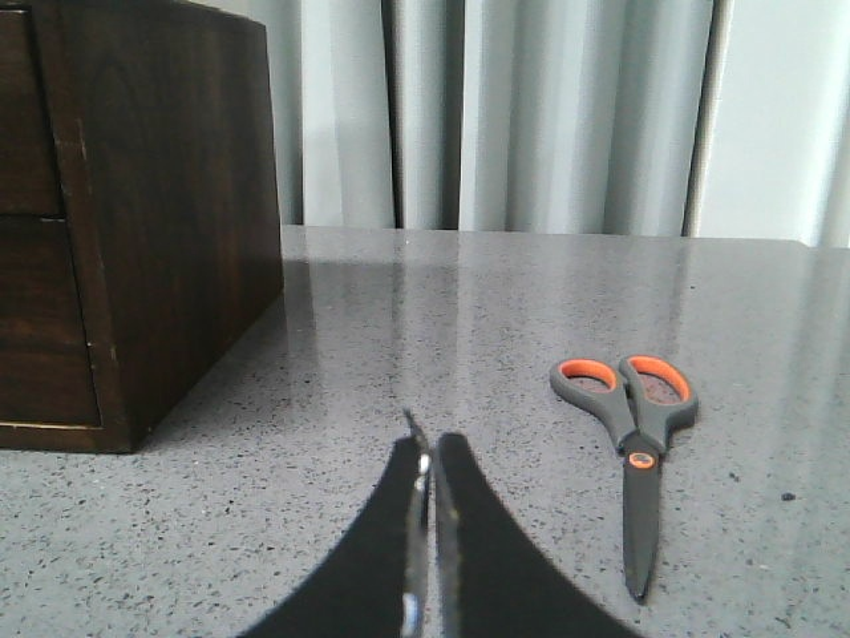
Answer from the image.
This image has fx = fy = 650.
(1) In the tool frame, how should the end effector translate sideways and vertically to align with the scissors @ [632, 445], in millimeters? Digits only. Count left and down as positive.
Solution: (-97, 100)
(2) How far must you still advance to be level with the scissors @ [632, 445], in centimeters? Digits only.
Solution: 16.5
